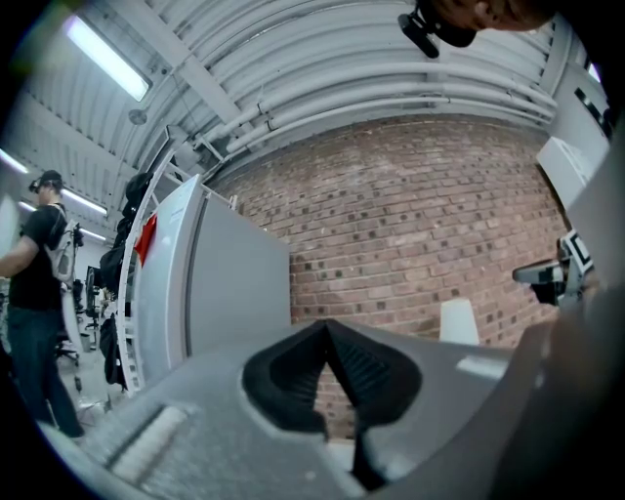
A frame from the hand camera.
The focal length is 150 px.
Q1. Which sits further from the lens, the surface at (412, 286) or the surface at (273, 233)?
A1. The surface at (273, 233)

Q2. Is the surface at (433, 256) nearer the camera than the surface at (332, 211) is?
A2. Yes

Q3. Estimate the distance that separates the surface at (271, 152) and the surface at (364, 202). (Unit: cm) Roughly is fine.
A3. 106 cm

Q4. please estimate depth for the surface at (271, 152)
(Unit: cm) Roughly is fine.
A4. 124 cm

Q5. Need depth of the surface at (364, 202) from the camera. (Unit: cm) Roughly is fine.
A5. 79 cm

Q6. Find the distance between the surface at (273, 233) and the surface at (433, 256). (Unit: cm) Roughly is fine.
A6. 91 cm

